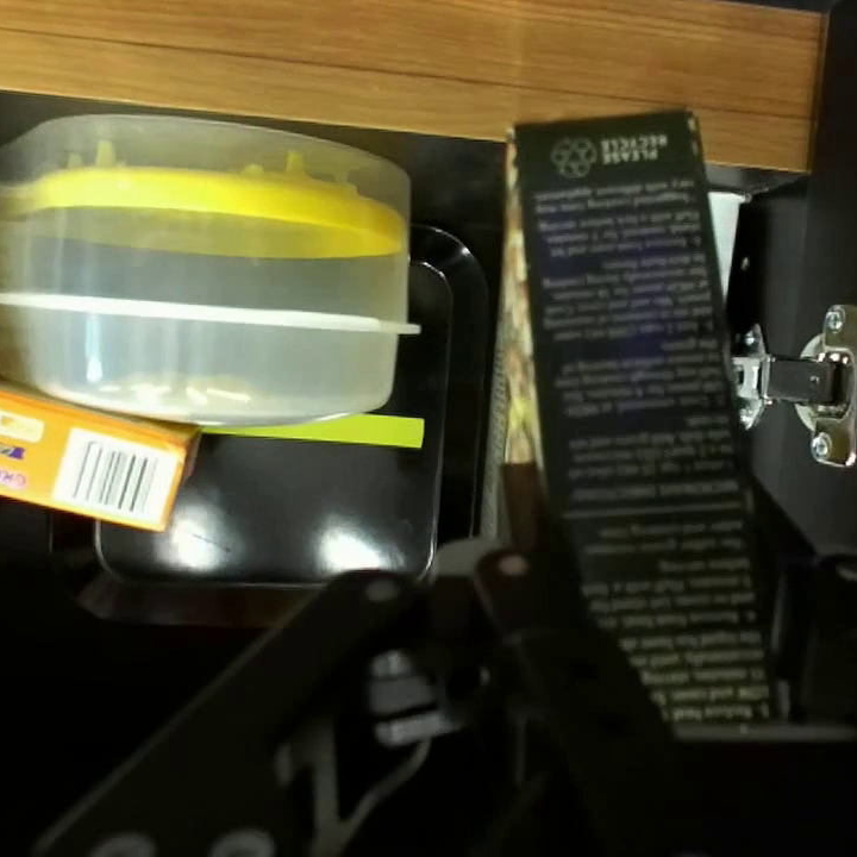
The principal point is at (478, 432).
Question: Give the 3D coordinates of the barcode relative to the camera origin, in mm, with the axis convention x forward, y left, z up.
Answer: 348, 140, -20

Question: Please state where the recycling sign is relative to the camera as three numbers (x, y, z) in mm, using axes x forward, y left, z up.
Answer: 152, -17, 48

